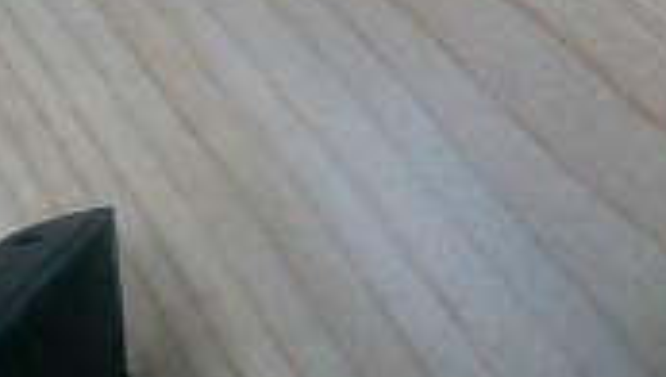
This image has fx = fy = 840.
Operator: Which of the surface at (417,313) or the surface at (163,75) is the shorter distance from the camera?
Robot: the surface at (417,313)
Operator: Which of the surface at (217,367) or the surface at (213,98) is the shorter distance from the camera?
Robot: the surface at (217,367)
Operator: Range to the surface at (348,194)? Report lengths in cm.
Robot: 11.5 cm
Operator: From the camera, how far is the surface at (448,244)? Report lengths in cm.
Robot: 11.1 cm
Operator: What's the camera's distance to the surface at (552,198)? Report lengths in cm.
Robot: 11.4 cm
